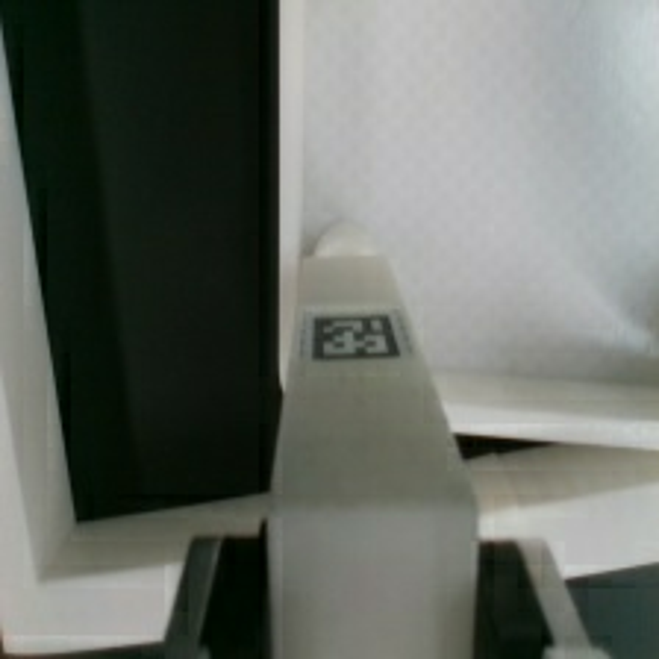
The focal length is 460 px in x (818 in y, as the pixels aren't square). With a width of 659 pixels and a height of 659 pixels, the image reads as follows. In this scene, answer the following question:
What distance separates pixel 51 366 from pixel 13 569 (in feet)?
0.172

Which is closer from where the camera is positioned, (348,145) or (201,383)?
(348,145)

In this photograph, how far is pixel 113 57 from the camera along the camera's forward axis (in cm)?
20.0

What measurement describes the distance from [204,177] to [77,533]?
116 mm

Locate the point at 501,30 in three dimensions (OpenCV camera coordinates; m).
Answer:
(0.068, -0.067, 0.191)

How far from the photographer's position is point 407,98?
0.642 feet

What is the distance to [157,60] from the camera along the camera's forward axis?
199mm

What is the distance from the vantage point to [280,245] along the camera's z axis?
0.627 ft

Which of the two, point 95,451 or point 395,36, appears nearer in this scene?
point 395,36

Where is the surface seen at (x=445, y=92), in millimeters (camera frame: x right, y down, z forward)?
(47, -55, 195)

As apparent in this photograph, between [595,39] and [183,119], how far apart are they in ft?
0.567

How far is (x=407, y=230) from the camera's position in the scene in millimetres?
203

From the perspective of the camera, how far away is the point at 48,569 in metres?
0.207

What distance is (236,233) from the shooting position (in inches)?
8.21

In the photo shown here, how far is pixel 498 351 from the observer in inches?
8.20

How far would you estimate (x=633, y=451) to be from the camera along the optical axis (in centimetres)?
19.7

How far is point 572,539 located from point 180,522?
172mm

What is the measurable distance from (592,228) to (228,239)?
0.159 metres

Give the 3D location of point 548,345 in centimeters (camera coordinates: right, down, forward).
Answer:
(9.5, 0.5, 20.7)
